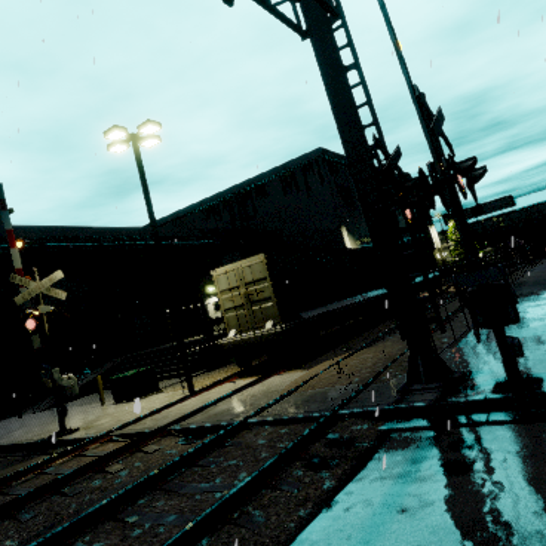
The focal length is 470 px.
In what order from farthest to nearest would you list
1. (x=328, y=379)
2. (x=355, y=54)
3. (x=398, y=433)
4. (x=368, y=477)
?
(x=328, y=379), (x=355, y=54), (x=398, y=433), (x=368, y=477)

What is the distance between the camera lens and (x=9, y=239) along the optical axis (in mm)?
13998

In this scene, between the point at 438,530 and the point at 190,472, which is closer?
the point at 438,530

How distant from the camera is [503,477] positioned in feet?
19.1

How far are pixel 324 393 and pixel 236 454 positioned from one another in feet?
10.7

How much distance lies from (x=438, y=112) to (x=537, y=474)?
19.3 ft

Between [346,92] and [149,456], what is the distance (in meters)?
8.68

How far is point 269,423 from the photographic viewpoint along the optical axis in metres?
9.93

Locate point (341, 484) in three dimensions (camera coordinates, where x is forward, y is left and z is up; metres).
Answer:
(6.56, -0.85, -2.74)

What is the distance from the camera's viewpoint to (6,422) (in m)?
22.0

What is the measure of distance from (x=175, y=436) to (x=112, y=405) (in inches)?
337

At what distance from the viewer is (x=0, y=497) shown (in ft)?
30.7

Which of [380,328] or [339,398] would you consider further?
[380,328]

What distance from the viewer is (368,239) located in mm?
52530

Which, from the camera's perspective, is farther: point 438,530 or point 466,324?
point 466,324

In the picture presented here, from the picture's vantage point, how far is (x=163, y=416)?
13.4 meters

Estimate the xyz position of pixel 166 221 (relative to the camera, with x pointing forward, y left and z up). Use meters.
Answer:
(55.05, 12.80, 6.15)

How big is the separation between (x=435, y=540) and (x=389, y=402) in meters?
4.37

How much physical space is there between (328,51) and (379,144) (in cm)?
254

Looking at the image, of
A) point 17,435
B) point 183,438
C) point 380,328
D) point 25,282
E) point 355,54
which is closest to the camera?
point 355,54

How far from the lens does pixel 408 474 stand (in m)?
6.46

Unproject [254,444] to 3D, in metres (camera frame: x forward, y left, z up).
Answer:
(8.95, 0.40, -3.11)

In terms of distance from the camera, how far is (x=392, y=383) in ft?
35.1
